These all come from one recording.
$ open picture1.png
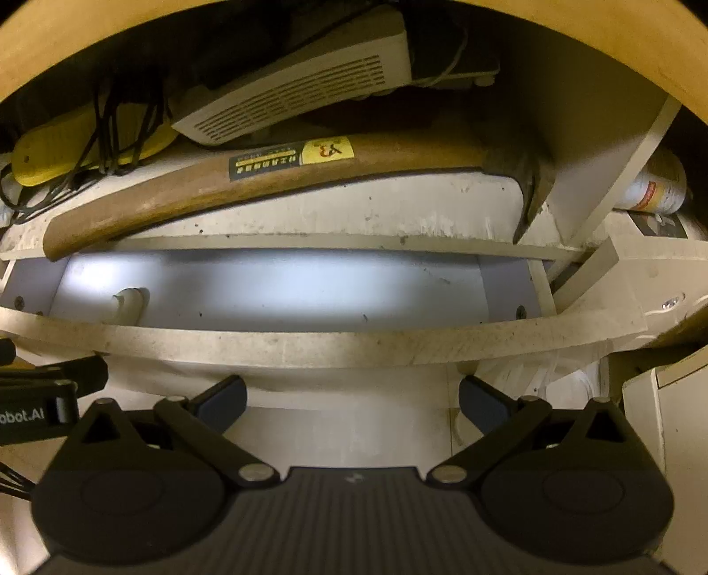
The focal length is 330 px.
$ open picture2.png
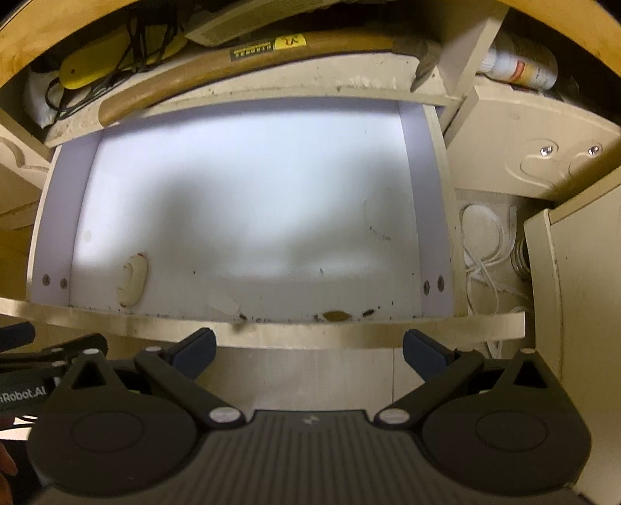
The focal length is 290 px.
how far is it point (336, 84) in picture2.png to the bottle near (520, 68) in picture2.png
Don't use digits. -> nineteen centimetres
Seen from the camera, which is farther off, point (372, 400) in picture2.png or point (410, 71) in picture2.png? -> point (372, 400) in picture2.png
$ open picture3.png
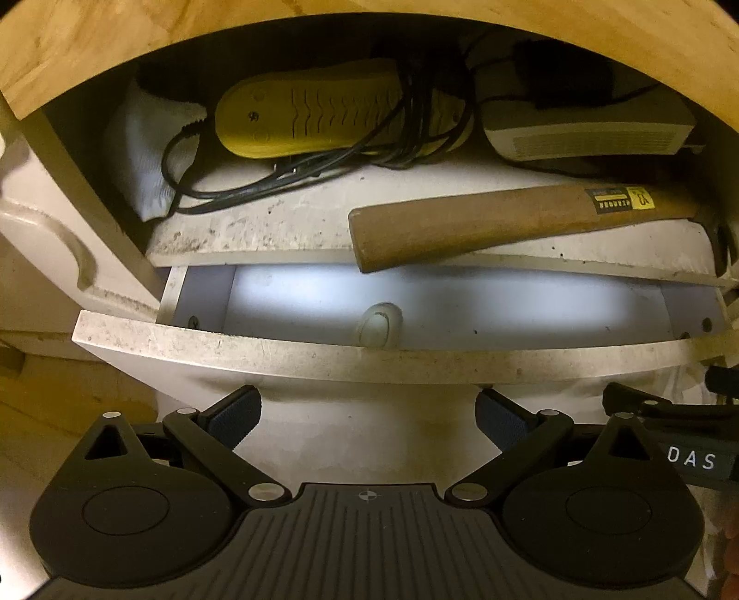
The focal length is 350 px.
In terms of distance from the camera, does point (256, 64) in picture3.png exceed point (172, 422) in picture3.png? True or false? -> true
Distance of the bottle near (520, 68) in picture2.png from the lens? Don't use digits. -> seventeen centimetres
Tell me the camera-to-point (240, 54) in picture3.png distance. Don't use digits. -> nineteen centimetres
